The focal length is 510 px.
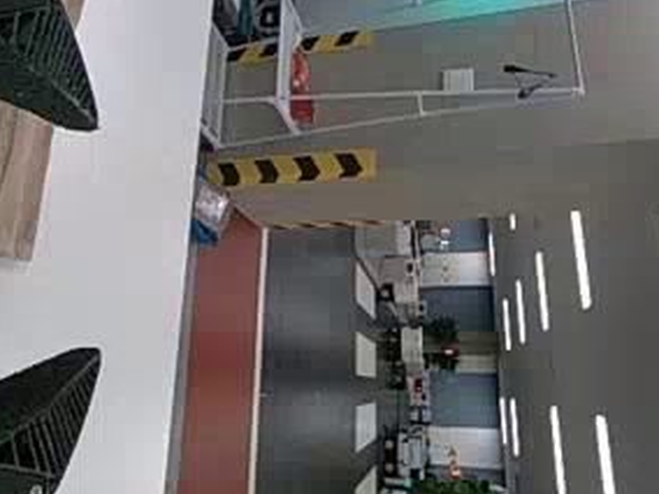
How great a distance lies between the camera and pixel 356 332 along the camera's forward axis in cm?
658.6

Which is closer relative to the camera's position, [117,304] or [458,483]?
[117,304]

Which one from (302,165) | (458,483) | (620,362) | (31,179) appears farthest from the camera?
(458,483)

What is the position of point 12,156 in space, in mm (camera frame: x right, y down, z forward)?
(-179, -51, 269)

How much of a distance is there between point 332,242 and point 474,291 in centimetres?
952.9

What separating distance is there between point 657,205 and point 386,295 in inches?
265.35

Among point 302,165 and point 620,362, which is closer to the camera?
point 302,165

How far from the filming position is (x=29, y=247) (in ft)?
0.925

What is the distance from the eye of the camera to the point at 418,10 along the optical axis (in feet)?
7.683

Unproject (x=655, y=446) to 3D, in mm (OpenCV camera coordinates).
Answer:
(2635, 1621, 4316)

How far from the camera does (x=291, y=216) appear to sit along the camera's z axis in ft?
9.219

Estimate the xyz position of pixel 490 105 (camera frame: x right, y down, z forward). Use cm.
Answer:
(62.3, -55.4, 200.4)

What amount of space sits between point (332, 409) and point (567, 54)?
12.854 feet

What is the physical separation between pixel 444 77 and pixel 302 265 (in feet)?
7.412

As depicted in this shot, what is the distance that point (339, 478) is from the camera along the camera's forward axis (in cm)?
523.3

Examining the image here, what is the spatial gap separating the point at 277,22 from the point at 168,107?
2.263 metres

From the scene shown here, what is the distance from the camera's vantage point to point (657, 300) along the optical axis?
4.130 metres

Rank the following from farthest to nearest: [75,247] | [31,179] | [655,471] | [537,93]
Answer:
[655,471], [537,93], [75,247], [31,179]

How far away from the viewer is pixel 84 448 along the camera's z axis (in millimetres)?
331

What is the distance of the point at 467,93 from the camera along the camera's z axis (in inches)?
75.47

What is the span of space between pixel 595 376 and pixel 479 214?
13.445 feet

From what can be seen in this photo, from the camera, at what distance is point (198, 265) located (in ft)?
7.584

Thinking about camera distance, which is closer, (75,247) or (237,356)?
(75,247)
